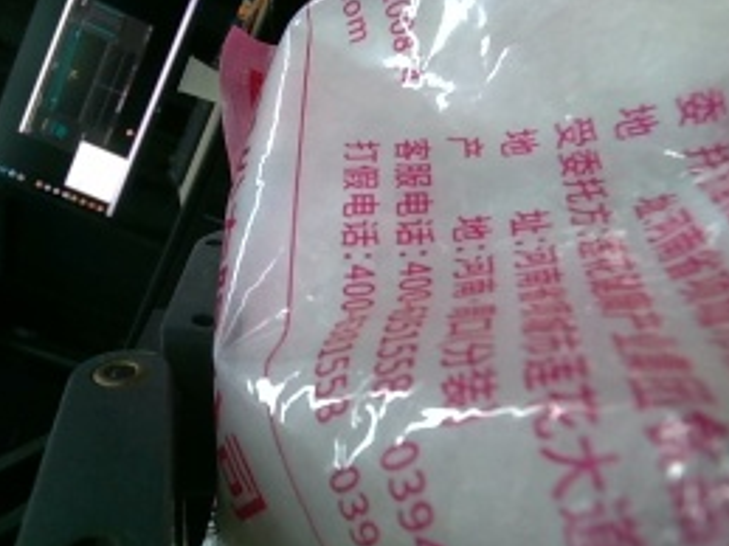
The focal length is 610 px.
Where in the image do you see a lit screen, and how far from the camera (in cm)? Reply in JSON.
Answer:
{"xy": [85, 97], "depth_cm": 134.9}

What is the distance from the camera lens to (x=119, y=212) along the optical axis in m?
1.467

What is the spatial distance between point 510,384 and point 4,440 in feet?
5.413

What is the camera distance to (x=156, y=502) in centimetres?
5.8

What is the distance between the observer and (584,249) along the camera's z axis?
8.2 cm

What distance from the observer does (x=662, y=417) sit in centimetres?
5.9

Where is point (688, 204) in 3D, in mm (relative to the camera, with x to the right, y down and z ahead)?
(41, -9, 81)

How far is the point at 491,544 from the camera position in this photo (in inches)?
2.38

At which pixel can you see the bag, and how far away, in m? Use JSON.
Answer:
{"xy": [586, 291], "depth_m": 0.076}

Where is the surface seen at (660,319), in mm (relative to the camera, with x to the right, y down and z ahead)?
(33, 5, 71)

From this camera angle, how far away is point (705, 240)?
77 mm

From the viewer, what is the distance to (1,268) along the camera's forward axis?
5.411ft

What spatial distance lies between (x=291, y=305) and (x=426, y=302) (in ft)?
0.060

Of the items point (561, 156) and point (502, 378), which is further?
point (561, 156)

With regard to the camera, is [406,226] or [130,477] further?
[406,226]

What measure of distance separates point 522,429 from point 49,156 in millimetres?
1544

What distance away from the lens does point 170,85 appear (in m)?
1.365
